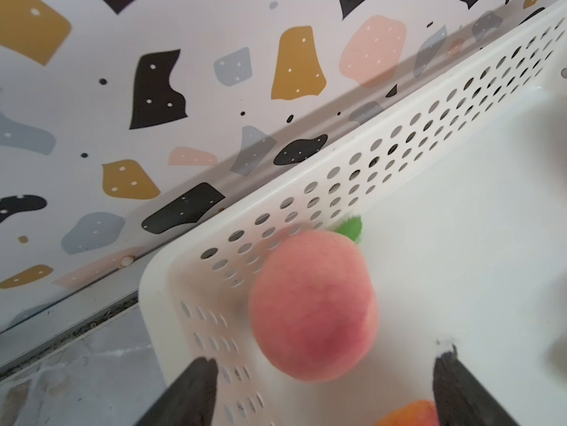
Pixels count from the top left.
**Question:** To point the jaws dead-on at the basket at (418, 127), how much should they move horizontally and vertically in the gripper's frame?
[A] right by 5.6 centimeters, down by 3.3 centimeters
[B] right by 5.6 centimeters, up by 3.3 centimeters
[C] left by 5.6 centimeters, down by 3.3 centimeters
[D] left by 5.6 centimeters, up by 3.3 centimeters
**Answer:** B

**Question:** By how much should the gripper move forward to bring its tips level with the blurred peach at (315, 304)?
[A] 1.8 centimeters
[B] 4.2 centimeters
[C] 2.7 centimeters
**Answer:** B

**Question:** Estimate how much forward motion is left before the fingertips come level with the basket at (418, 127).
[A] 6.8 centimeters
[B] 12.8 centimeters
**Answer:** B

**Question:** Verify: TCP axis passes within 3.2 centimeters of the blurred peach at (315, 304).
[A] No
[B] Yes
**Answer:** B

